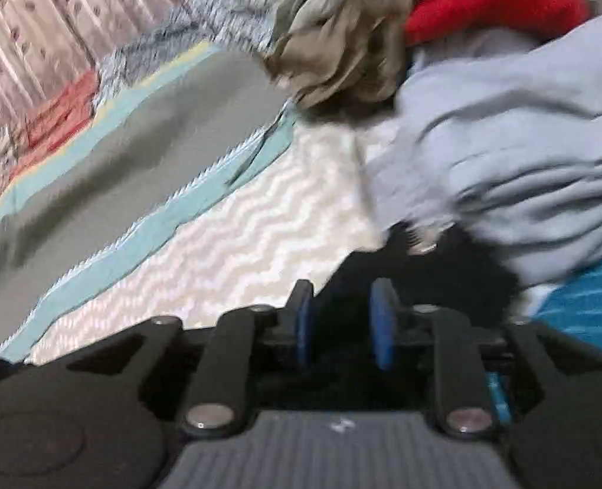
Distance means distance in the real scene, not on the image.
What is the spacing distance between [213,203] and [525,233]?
0.306 metres

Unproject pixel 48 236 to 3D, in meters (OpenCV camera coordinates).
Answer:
(-0.370, 0.000, 0.572)

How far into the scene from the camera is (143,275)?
1.340ft

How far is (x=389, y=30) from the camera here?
1.121ft

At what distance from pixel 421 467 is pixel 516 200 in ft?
0.651

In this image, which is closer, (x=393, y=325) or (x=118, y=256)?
(x=393, y=325)

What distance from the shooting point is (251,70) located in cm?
59.1

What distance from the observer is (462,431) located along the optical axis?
54mm

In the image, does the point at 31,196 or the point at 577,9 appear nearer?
the point at 577,9

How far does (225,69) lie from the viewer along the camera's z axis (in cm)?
58.9

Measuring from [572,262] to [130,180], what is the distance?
54.4 centimetres

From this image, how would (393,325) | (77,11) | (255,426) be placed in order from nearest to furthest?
(255,426)
(393,325)
(77,11)

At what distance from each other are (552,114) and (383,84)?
175 mm

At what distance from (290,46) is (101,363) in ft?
1.305

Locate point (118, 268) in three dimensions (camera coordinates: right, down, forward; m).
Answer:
(-0.192, 0.029, 0.439)

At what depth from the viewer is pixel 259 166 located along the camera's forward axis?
43.9 cm

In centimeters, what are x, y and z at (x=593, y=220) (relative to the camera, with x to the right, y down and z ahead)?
(15.5, -0.8, 19.7)

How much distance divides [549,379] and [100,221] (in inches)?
22.57

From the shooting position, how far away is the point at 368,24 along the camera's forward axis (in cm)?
34.8

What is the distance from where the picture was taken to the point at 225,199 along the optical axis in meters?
0.431

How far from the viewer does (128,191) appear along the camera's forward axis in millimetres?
565

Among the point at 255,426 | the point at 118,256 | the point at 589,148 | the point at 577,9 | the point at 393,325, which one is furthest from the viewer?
the point at 118,256

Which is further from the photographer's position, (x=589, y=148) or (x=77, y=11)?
(x=77, y=11)
